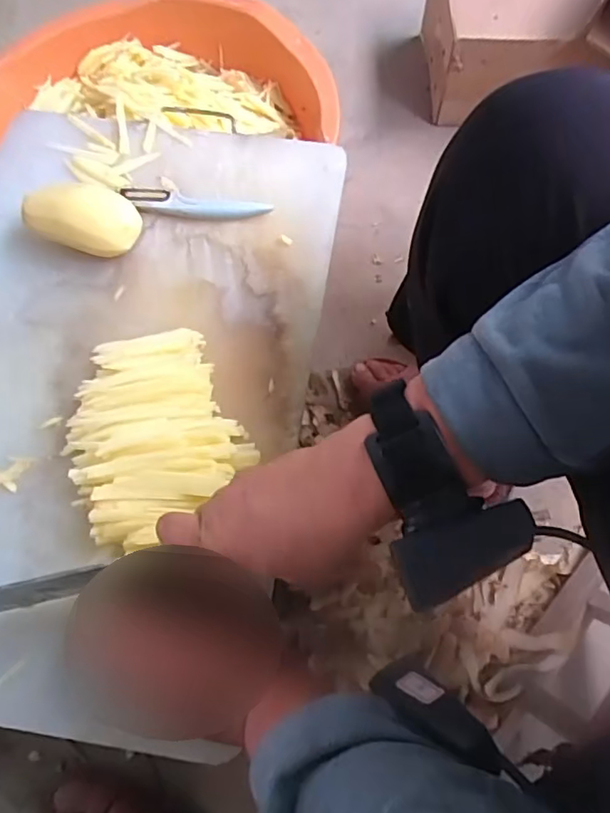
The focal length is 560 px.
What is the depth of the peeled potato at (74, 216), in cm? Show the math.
Opposite edges: (27, 195), (139, 236)
Actual size ≈ 10.9 cm
Size in the image = √((139 − 27)² + (236 − 195)²) = 119 px
Distance from the camera = focal length × actual size / size in the image = 560 × 10.9 / 119 = 51.3 cm
